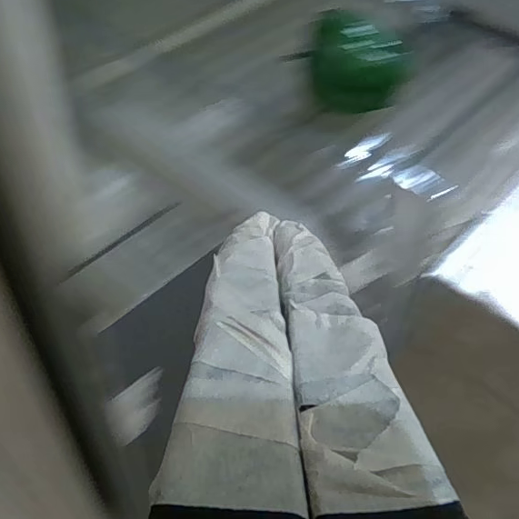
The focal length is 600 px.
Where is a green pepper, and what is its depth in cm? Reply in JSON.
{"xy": [360, 56], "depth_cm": 51.4}
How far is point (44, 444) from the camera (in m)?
0.693
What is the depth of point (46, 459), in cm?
70.8
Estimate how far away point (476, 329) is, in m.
1.411
